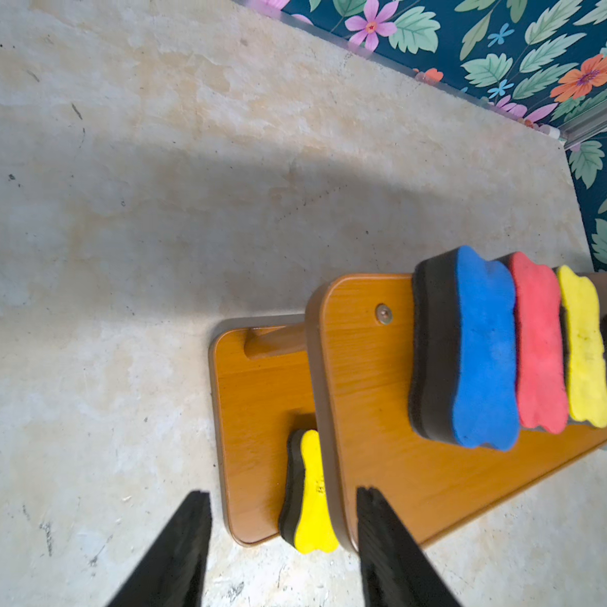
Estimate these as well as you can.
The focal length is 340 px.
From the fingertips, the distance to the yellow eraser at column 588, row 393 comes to 0.155 meters.
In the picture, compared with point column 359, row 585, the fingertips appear higher.
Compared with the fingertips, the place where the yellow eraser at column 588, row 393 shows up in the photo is higher.
